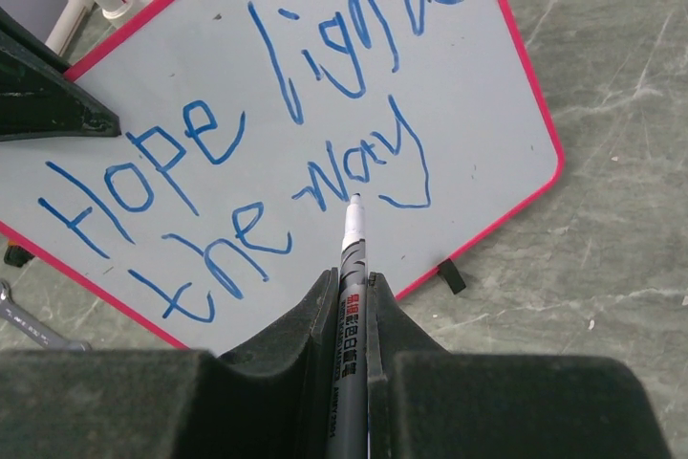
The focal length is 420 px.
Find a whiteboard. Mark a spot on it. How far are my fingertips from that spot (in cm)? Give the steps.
Where the fingertips would meet: pixel (354, 279), depth: about 14.9 cm
Whiteboard: pixel (299, 105), depth: about 27.5 cm
Ahead = object depth - fingertip depth = 27.5 - 14.9 = 12.6 cm
Right of the fingertips: about -4.1 cm
Down from the fingertips: about -9.9 cm
Straight-line distance = sqrt(ahead^2 + right^2 + down^2) = sqrt(12.6^2 + (-4.1)^2 + (-9.9)^2) = 16.5 cm
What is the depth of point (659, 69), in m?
0.392
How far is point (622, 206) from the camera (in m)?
0.363
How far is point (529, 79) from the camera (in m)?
0.312
